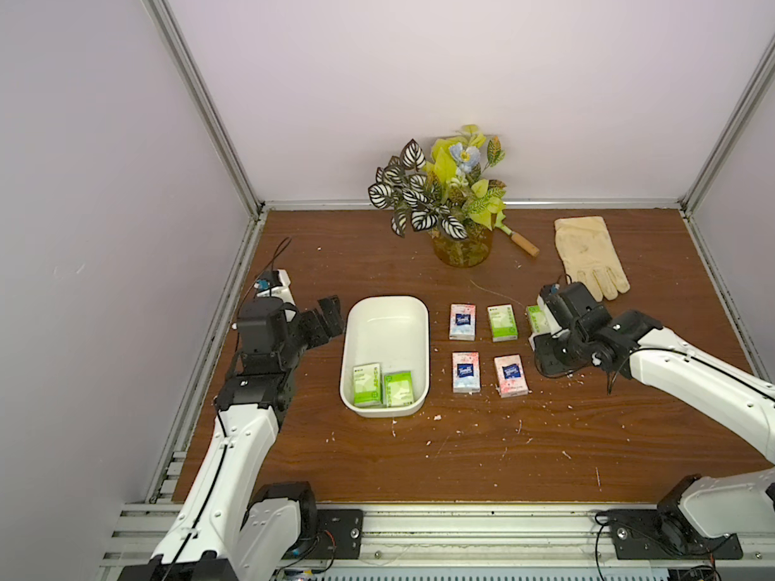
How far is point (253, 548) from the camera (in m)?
0.534
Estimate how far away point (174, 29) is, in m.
0.887
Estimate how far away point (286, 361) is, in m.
0.659
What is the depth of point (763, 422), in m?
0.449
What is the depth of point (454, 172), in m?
0.986
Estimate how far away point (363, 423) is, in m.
0.868
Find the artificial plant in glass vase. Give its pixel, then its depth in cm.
(448, 192), 94.5 cm
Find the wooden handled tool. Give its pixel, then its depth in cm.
(525, 245), 112.9 cm
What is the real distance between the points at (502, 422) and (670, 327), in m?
0.433
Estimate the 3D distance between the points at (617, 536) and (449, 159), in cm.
74.2
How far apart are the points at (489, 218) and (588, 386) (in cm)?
39.0
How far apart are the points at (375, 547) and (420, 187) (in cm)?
63.6
